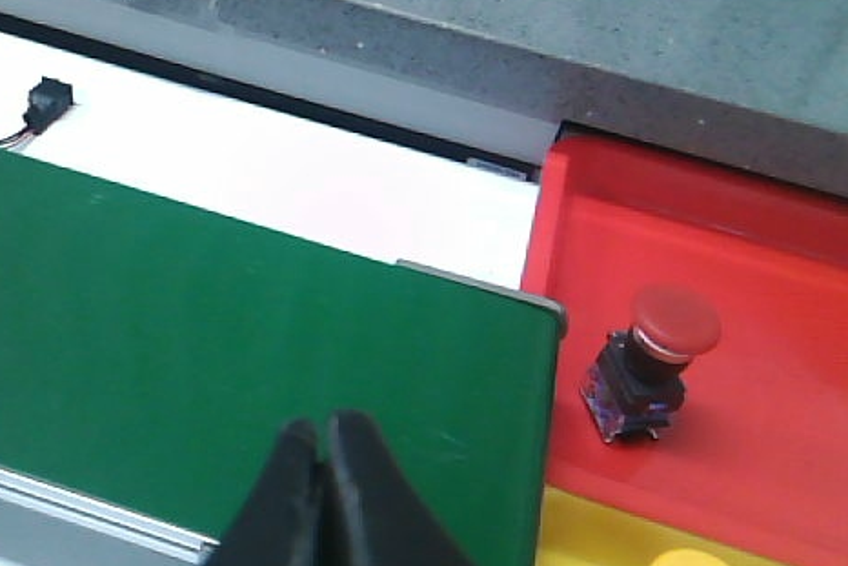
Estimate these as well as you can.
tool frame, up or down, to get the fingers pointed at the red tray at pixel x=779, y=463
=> down
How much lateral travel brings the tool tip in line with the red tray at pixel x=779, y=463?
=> right by 0.216 m
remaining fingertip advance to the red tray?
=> 0.272 m
